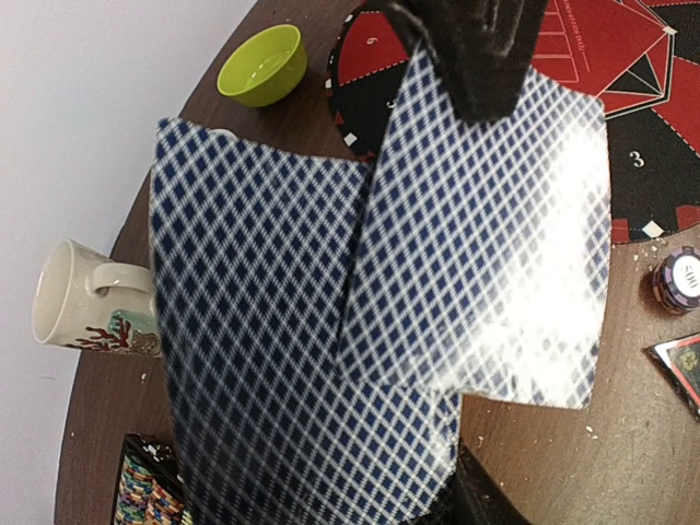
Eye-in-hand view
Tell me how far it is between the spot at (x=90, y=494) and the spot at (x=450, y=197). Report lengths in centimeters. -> Around 55.7 centimeters
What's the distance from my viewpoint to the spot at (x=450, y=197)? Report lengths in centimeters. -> Around 7.2 centimeters
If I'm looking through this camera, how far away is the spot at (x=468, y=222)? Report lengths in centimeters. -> Around 7.2 centimeters
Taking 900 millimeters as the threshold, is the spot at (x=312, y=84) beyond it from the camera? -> Nope
